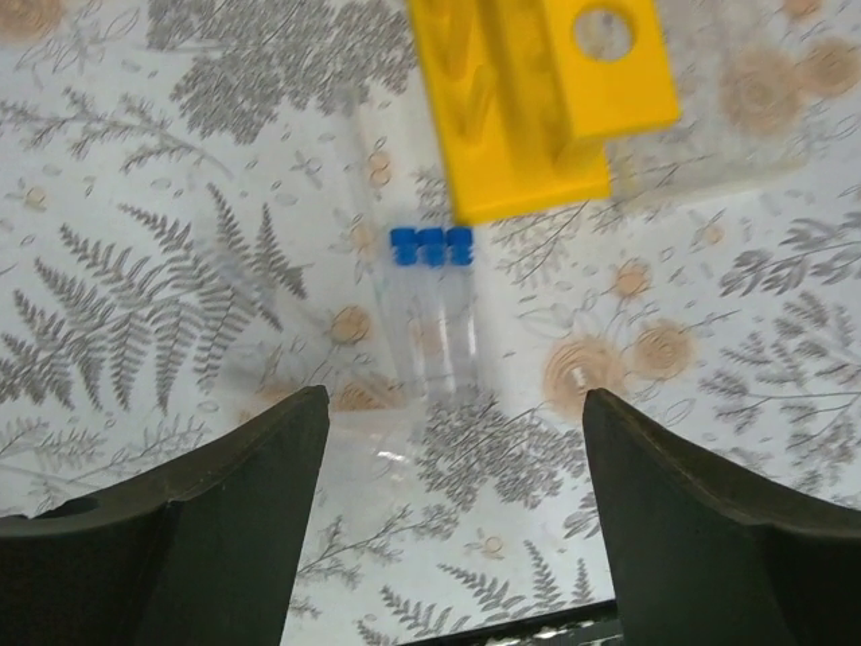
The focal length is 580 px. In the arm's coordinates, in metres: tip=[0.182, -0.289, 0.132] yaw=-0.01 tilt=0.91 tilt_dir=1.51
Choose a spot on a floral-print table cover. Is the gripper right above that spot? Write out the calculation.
Floral-print table cover: at (801, 312)
Going straight down, the gripper lands at: (444, 377)
Offset right in the picture ≈ 0.181 m
Offset up in the picture ≈ 0.031 m
Picture right, in the arm's axes = (cos(yaw), sin(yaw)) = (cos(-0.01), sin(-0.01)) = (1.000, -0.010)
Picture up, in the arm's axes = (-sin(yaw), cos(yaw)) = (0.010, 1.000)
Move = offset right × picture right + offset up × picture up = 0.181 × (1.000, -0.010) + 0.031 × (0.010, 1.000) = (0.181, 0.029) m
Goal = tip + move = (0.182, -0.289) + (0.181, 0.029) = (0.363, -0.260) m
Distance to move = √(0.181² + 0.029²) = 0.183 m
Lined up (within 0.02 m)? 0.183 ≥ 0.02, so no
